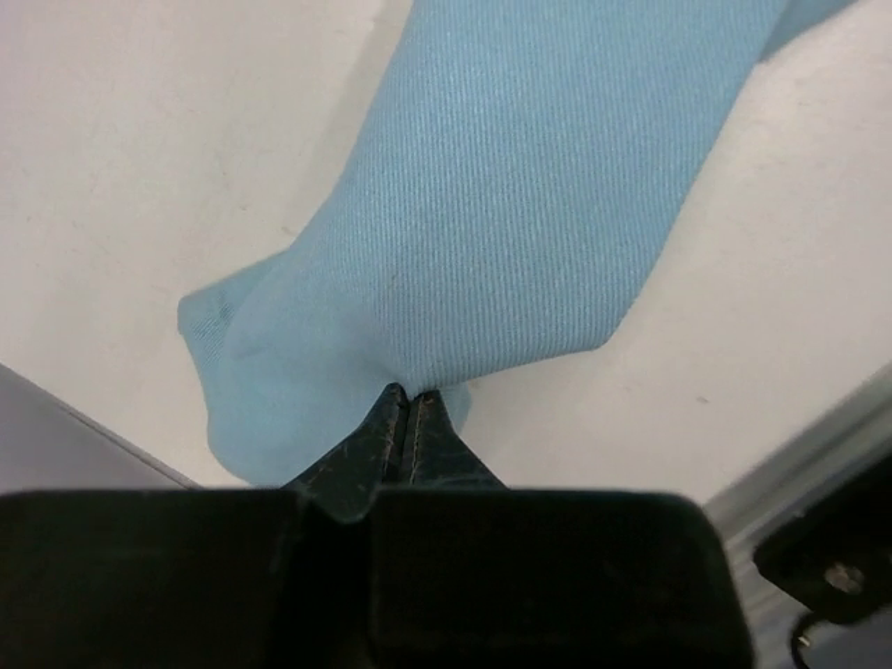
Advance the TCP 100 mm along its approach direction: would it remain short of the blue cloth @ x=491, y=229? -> no
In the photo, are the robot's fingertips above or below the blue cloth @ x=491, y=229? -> below
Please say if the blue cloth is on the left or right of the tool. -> right
